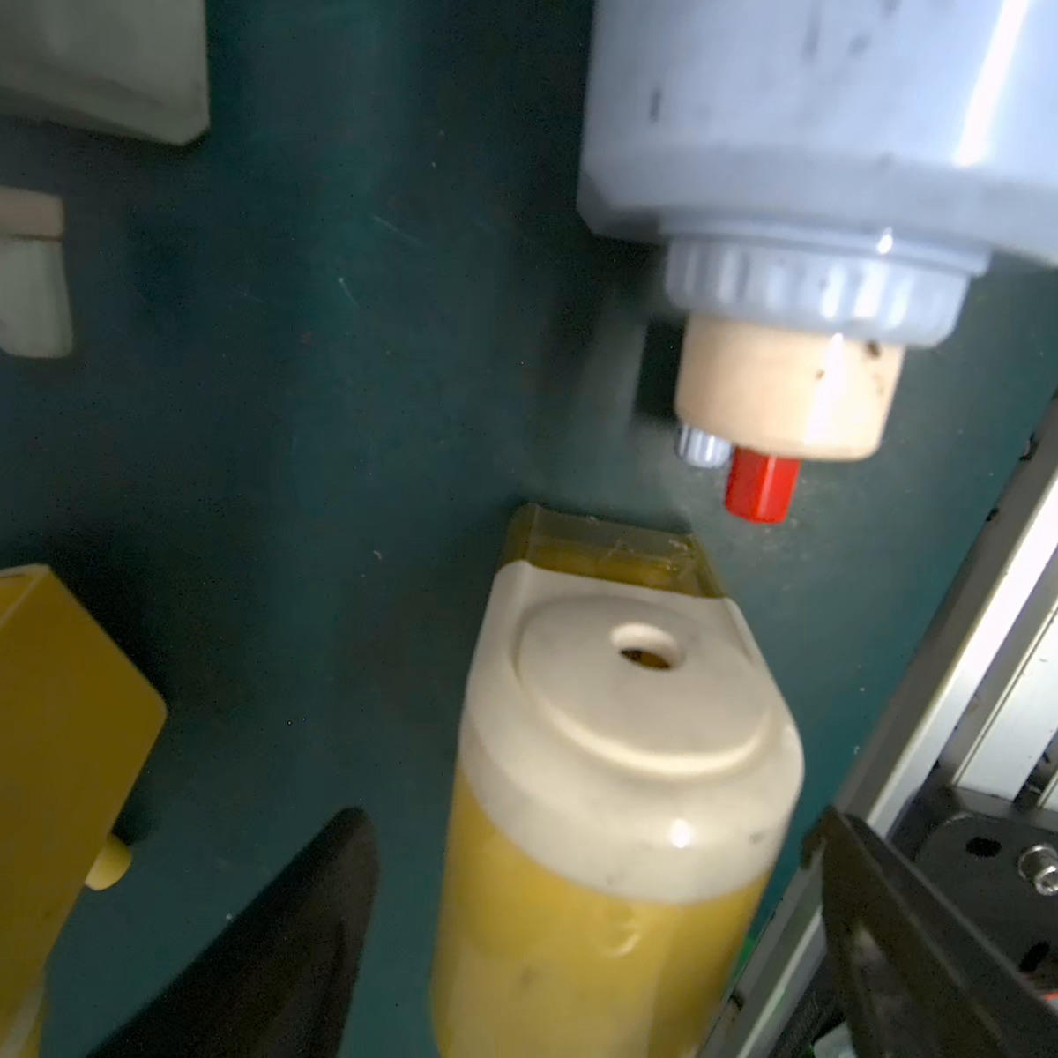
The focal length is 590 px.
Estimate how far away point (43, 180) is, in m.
0.12
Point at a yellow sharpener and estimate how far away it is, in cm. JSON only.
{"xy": [613, 804], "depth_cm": 6.4}
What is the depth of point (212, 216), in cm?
11.9
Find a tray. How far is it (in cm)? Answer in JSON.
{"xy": [604, 548], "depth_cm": 12.0}
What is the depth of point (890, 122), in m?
0.04
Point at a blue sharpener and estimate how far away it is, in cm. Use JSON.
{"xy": [859, 137], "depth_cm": 4.4}
